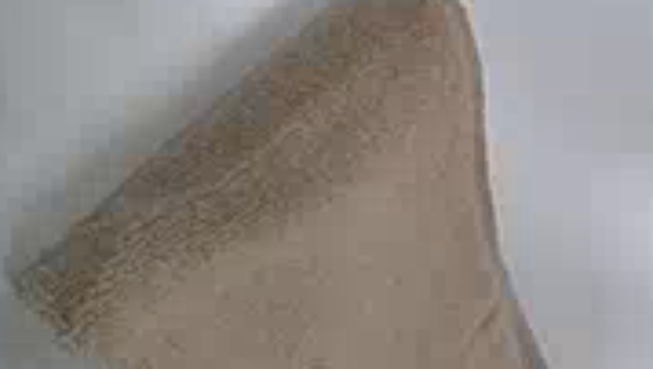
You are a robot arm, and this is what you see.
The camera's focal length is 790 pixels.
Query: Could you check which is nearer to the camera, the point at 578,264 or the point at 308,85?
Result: Pretty sure it's the point at 308,85.
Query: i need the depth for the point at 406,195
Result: About 0.311 metres from the camera.
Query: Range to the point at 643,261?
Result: Maybe 0.613 metres.
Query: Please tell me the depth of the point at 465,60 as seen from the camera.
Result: About 0.310 metres.
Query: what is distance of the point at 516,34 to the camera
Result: That's 0.389 metres.
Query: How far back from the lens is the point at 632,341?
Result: That's 0.649 metres.
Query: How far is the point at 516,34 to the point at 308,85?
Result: It's about 0.160 metres.
